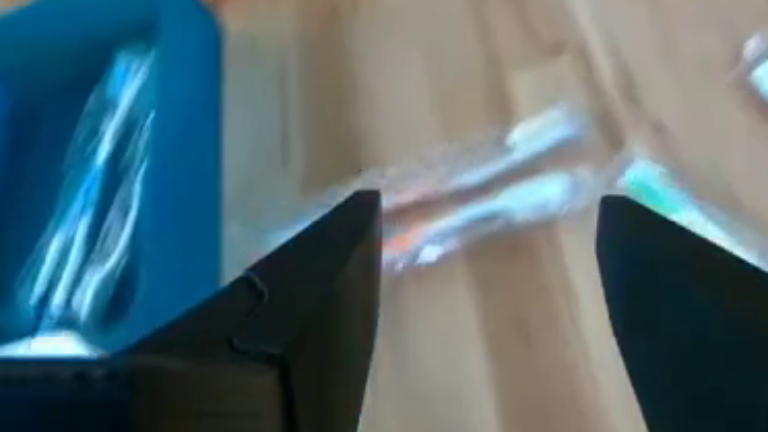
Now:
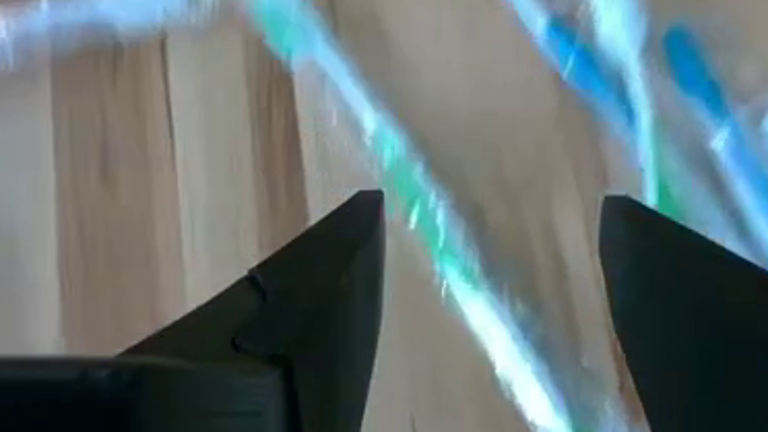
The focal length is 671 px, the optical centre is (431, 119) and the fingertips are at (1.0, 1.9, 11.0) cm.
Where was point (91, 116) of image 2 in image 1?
[503, 290]
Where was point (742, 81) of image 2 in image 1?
out of view
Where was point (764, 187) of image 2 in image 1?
out of view
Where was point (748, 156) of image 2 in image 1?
out of view
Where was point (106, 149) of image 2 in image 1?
[520, 316]
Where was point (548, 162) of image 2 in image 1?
out of view
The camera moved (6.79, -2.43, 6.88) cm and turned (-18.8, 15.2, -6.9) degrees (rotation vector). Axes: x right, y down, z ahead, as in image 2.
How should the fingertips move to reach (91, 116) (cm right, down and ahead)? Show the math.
Match in image 1: (503, 290)
Lens distortion: small
Without the rotation = (503, 290) rotated by (18.8, -15.2, 6.9) degrees = (316, 62)
Disparity in x = 316 - 91 = 225 px
Pixels from centre = 316 - 431 = -115 px
Depth = (focal length · move right - pixels from centre · move ahead) / disparity = (671 · 6.79 - (-115) · 6.88) / 225 = (4556.09 - (-791.2)) / 225 = 5347.29 / 225 = 23.8 cm
Right of the camera = (x - centre x) · depth / focal length = (91 - 431) · 23.8 / 671 = -12.1 cm
Down from the camera = (y - centre y) · depth / focal length = (116 - 119) · 23.8 / 671 = -0.1 cm
Offset = (right, down, depth) - fingertips = (-12.1, -0.1, 23.8) - (1.0, 1.9, 11.0) = (-13.1, -2.0, 12.8) cm
Would the fingertips close on that exact spot? no
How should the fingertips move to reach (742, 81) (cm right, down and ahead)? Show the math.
Match in image 1: out of view, so can't triangulate
Depth ≈ 21.6 cm
Right of the camera = (x - centre x) · depth / focal length = (742 - 431) · 21.6 / 671 = 10.0 cm
Down from the camera = (y - centre y) · depth / focal length = (81 - 119) · 21.6 / 671 = -1.2 cm
Offset = (right, down, depth) - fingertips = (10.0, -1.2, 21.6) - (1.0, 1.9, 11.0) = (9.0, -3.1, 10.6) cm
Would the fingertips close on that exact spot? no
